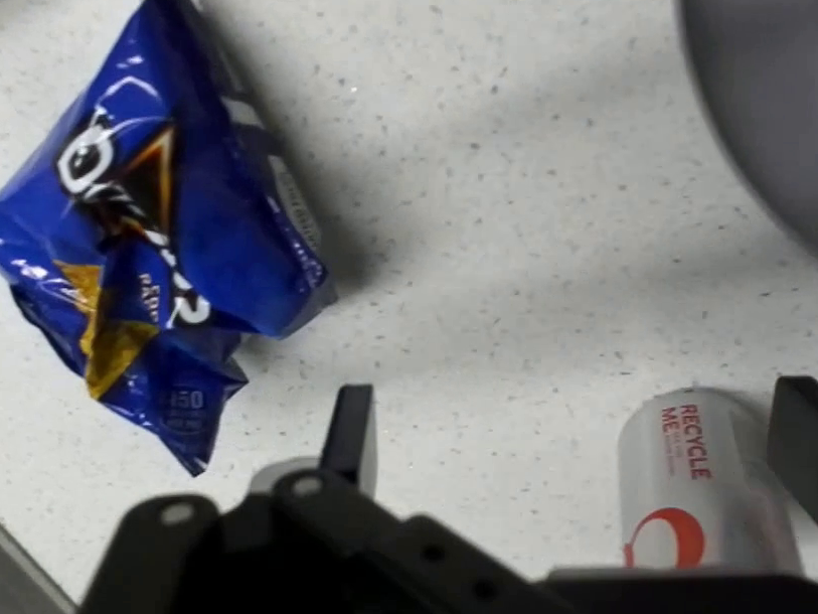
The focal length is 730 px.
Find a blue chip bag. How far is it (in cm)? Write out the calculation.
Pixel: (149, 246)
Edges: (54, 127), (308, 320)
Size in pixels = √((308 - 54)² + (320 - 127)²) = 319 px
Actual size ≈ 9.9 cm
Depth = focal length · actual size / size in pixels = 730 · 9.9 / 319 = 22.7 cm
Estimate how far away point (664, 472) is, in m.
0.257
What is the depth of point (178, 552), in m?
0.097
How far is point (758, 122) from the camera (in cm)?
22.4
